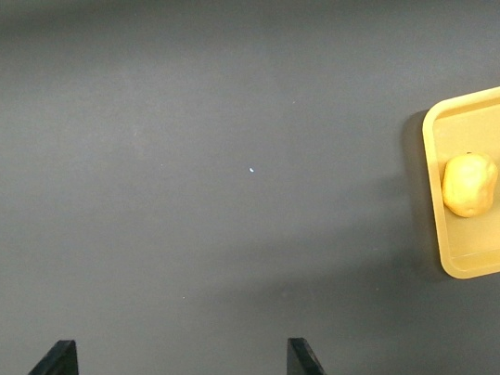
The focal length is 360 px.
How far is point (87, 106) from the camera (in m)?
0.534
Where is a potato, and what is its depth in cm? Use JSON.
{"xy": [467, 183], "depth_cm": 48.7}
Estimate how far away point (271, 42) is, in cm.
51.5
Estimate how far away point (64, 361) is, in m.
0.137
